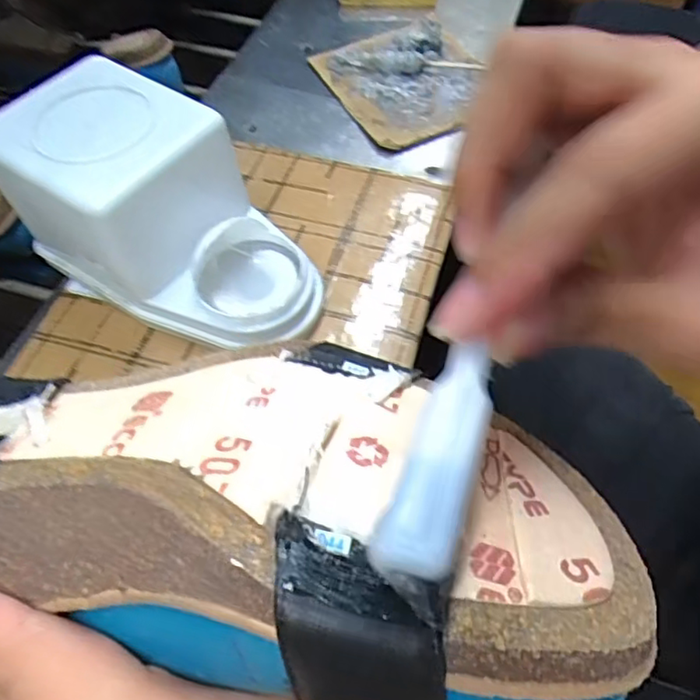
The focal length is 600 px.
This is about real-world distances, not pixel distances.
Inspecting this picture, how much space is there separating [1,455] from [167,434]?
0.138ft

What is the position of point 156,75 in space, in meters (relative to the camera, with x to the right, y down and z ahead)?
(-0.178, -0.256, 0.567)

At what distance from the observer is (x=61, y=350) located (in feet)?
1.276

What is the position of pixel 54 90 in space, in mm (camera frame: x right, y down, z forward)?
(-169, -150, 359)

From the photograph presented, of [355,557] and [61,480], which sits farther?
[61,480]

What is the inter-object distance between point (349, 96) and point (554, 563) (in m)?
0.474

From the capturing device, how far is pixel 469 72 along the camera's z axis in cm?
51.4

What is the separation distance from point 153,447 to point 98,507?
17 millimetres

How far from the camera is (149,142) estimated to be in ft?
1.093

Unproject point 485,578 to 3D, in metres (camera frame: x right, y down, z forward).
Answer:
(0.027, 0.045, 0.118)

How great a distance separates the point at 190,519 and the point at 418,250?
0.323 meters

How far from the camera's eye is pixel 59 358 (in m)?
0.385

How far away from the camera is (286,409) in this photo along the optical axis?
0.153 m

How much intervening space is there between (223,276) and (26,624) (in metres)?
0.268

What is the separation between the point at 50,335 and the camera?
0.396m

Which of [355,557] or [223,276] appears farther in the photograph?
[223,276]

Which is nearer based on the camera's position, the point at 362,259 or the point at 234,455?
the point at 234,455

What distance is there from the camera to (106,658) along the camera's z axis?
0.436 ft

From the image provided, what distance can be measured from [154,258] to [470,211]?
0.252 metres

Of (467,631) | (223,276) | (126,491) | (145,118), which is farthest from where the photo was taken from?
(223,276)

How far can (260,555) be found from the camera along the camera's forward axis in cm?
11.5

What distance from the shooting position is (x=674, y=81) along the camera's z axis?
0.436 feet

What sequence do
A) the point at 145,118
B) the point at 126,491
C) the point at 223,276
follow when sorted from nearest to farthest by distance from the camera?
the point at 126,491, the point at 145,118, the point at 223,276
